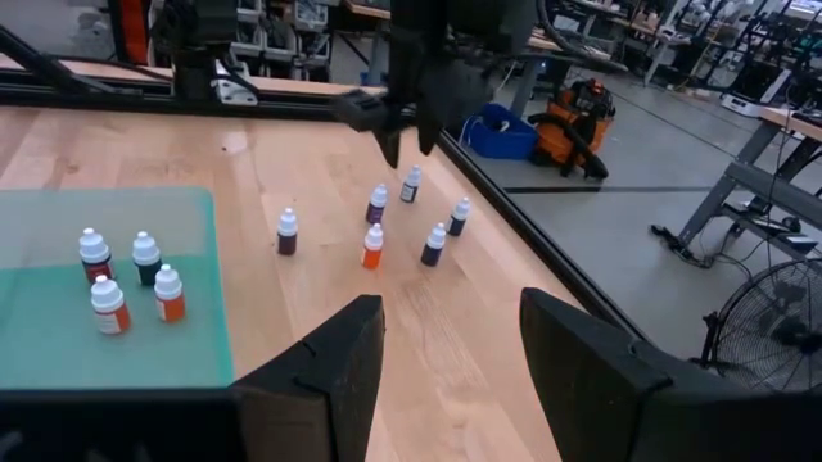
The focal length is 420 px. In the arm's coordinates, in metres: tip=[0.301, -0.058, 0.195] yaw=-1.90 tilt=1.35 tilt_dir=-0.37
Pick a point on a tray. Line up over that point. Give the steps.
Tray: at (52, 244)
Spot straight below the gripper: below the image
Gap right in the image ~ -0.270 m
Gap up in the image ~ 0.182 m
Image right, in the arm's axes = (cos(yaw), sin(yaw)) = (cos(-1.90), sin(-1.90)) = (-0.323, -0.946)
Image up, in the arm's axes = (-sin(yaw), cos(yaw)) = (0.946, -0.323)
Move = gap right * image right + gap up * image up = -0.270 * (-0.323, -0.946) + 0.182 * (0.946, -0.323) = (0.259, 0.197) m
Target = tip + move = (0.301, -0.058) + (0.259, 0.197) = (0.560, 0.139) m
Length of the move = sqrt(0.259**2 + 0.197**2) = 0.325 m
Lined up before the move (within 0.02 m)? 0.325 >= 0.02, so no
